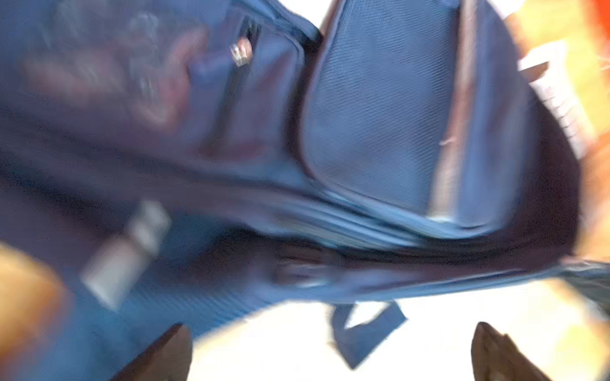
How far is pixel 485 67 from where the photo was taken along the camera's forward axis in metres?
0.22

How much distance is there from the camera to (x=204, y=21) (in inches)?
7.49

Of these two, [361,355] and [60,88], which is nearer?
[60,88]

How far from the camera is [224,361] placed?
0.755 ft

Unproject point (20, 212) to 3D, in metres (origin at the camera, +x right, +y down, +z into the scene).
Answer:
(-0.144, 0.010, 0.161)

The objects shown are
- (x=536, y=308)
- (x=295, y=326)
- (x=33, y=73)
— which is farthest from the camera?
(x=536, y=308)

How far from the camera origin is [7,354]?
0.19 m

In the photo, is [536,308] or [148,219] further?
[536,308]

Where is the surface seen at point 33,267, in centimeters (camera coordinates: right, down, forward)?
(-16.5, 4.3, 19.4)

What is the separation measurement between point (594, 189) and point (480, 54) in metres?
0.38

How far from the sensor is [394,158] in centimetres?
18.9

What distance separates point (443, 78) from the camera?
218 mm

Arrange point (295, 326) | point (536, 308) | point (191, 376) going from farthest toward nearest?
point (536, 308)
point (295, 326)
point (191, 376)

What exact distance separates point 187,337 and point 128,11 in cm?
17.8

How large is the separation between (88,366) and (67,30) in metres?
0.17

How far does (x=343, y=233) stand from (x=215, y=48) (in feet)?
0.47

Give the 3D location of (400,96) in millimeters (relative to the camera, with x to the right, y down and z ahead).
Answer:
(71, -65, 204)

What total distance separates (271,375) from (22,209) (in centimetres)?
19.2

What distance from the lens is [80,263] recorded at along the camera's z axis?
0.17 m

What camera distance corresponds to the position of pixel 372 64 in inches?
8.14

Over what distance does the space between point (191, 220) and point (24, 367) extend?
9.8 cm

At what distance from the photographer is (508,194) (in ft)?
0.65

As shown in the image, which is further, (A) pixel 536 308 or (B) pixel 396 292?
(A) pixel 536 308
